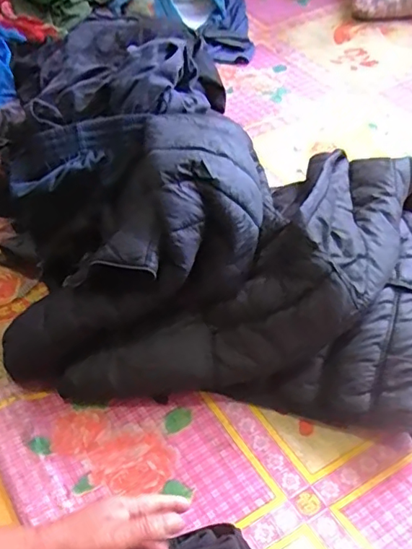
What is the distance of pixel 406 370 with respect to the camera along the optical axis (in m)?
0.660

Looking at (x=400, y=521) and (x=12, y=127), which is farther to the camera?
(x=12, y=127)

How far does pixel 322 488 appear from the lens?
0.624 meters

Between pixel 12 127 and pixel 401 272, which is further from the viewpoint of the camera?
pixel 12 127

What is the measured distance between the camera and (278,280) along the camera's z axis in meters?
0.642

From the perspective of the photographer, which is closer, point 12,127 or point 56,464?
point 56,464

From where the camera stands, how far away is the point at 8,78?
1229 mm

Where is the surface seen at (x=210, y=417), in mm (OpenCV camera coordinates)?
(4, 193, 676)

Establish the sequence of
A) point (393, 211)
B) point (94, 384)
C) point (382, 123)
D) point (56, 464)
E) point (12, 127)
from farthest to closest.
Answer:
point (382, 123)
point (12, 127)
point (393, 211)
point (94, 384)
point (56, 464)

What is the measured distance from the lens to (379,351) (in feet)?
2.208

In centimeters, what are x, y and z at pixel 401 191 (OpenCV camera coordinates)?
(26.9, -10.8, 80.4)

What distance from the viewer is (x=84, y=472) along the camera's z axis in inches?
23.92

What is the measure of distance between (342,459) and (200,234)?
13.07 inches

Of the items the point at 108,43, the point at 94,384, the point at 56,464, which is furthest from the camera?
the point at 108,43

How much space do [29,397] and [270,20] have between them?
1.257 m

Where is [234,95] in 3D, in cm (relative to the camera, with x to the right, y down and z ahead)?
(5.3, -38.9, 126.1)

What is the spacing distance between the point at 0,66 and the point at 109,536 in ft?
3.879

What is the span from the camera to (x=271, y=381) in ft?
2.247

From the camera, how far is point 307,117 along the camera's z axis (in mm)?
1212

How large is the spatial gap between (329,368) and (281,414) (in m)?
0.088

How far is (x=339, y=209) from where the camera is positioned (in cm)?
75.9

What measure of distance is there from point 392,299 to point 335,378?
0.129 meters

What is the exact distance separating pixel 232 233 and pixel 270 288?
0.084 metres
